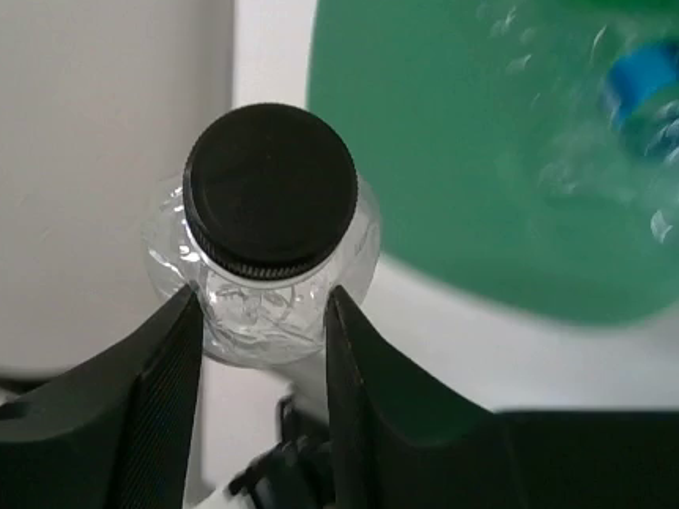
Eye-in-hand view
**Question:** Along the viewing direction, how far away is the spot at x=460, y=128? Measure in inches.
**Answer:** 14.5 inches

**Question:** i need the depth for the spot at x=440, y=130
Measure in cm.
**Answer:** 35.7 centimeters

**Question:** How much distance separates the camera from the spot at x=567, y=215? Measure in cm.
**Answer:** 45.1 centimeters

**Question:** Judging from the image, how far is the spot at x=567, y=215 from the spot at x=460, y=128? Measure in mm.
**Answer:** 132 millimeters

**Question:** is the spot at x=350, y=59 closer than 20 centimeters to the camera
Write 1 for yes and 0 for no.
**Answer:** 0

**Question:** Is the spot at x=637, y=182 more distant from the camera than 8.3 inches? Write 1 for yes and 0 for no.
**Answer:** 1

